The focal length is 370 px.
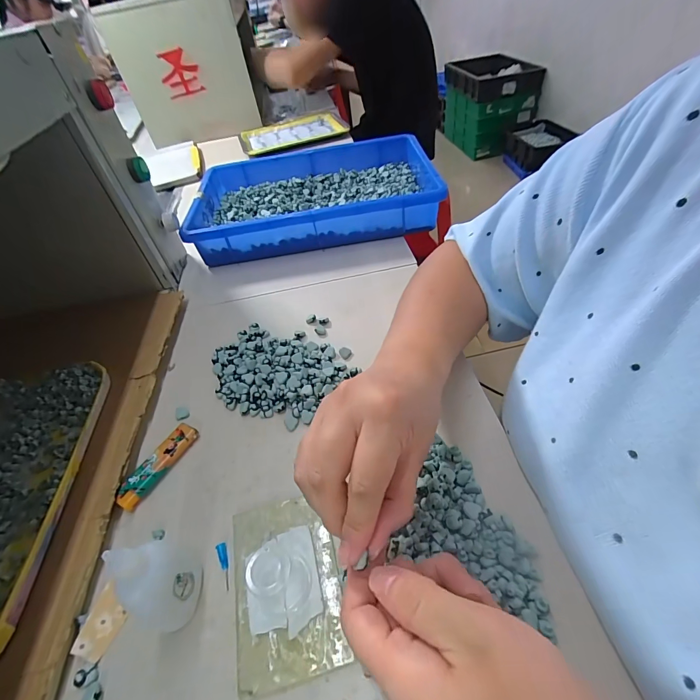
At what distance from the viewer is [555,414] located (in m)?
0.247

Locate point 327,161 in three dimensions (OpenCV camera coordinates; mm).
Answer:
(-41, -338, 656)

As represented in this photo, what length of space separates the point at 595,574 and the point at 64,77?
59.3 centimetres

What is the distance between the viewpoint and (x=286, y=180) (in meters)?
0.652

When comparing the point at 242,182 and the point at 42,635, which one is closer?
the point at 42,635

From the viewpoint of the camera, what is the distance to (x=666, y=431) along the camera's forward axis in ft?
0.641

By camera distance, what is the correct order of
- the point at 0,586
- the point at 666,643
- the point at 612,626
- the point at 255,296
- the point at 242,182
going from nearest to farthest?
the point at 666,643, the point at 612,626, the point at 0,586, the point at 255,296, the point at 242,182

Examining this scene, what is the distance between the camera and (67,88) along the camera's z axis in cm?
35.4

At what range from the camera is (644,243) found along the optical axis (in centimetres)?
20.5

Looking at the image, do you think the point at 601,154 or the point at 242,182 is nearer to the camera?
the point at 601,154

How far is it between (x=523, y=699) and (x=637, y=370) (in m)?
0.169

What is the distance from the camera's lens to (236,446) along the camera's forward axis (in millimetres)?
328

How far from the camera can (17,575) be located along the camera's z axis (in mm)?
253

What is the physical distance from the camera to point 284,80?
103.6 centimetres

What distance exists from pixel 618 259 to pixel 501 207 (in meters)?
0.120

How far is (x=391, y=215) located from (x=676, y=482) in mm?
419

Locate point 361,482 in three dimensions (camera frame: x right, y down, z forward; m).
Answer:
(0.005, 0.063, 0.175)

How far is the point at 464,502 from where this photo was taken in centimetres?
25.7

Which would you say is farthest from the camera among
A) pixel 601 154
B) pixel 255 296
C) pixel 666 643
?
pixel 255 296

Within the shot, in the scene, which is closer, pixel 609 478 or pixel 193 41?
pixel 609 478

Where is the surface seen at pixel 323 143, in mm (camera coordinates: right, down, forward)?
(-64, -495, 876)

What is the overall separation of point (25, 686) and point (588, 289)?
1.382ft

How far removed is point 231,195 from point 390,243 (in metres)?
0.319
